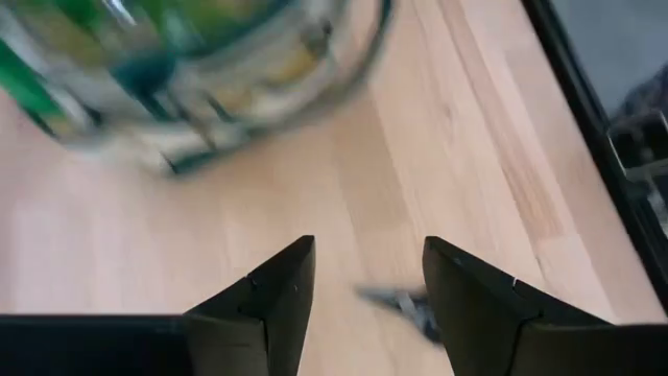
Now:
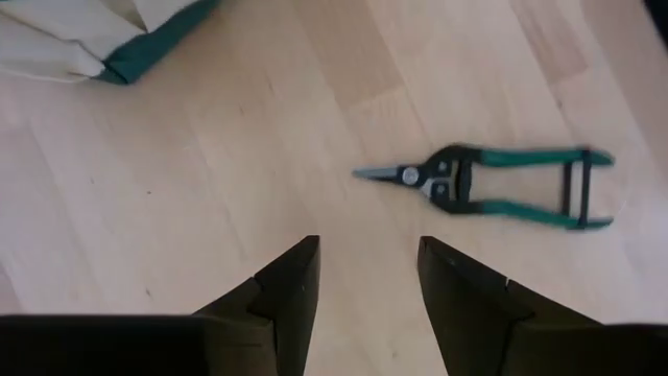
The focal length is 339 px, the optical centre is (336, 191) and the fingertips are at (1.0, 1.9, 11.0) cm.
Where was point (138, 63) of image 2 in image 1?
[194, 164]
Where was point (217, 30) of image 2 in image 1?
[264, 151]
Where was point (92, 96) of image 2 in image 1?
[151, 189]
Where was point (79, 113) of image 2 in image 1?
[136, 201]
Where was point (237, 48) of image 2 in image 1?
[276, 168]
